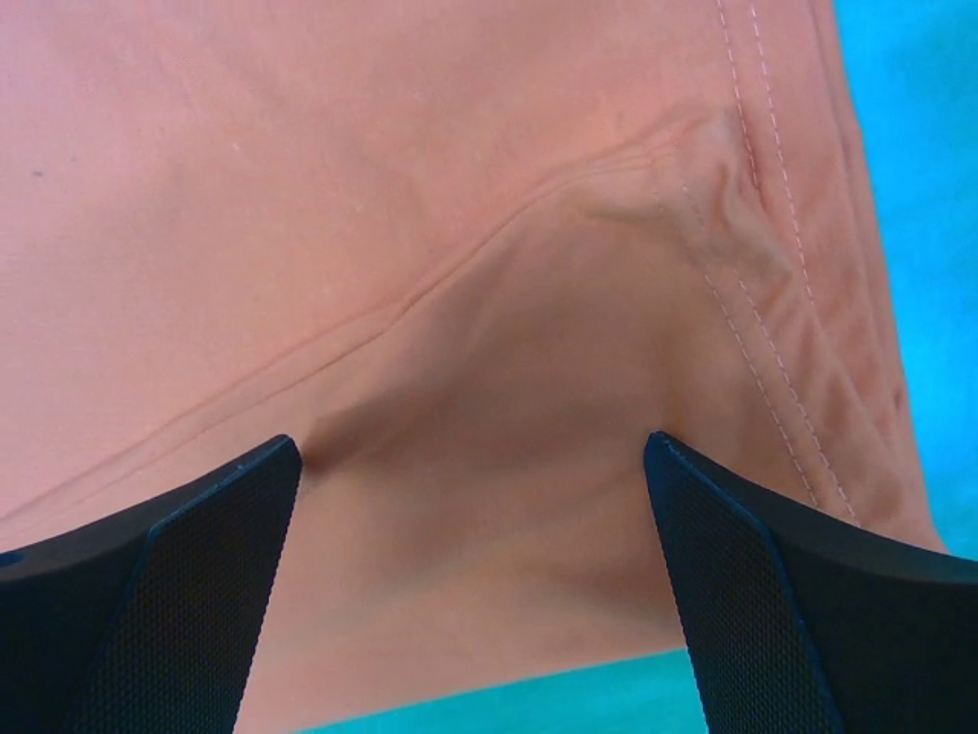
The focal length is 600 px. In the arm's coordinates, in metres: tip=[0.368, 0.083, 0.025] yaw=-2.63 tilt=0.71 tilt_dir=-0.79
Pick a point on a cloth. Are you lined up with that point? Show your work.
Cloth: at (463, 245)
Spot straight below the gripper: (468, 449)
Gap right in the picture ≈ 0.001 m
Gap up in the picture ≈ 0.050 m
Picture right, in the arm's axes = (cos(yaw), sin(yaw)) = (cos(-2.63), sin(-2.63)) = (-0.872, -0.490)
Picture up, in the arm's axes = (-sin(yaw), cos(yaw)) = (0.490, -0.872)
Move = gap right × picture right + gap up × picture up = 0.001 × (-0.872, -0.490) + 0.050 × (0.490, -0.872) = (0.024, -0.044) m
Goal = tip + move = (0.368, 0.083) + (0.024, -0.044) = (0.392, 0.039) m
Length of the move = √(0.024² + (-0.044)²) = 0.050 m
Lined up (within 0.02 m)? 0.050 ≥ 0.02, so no
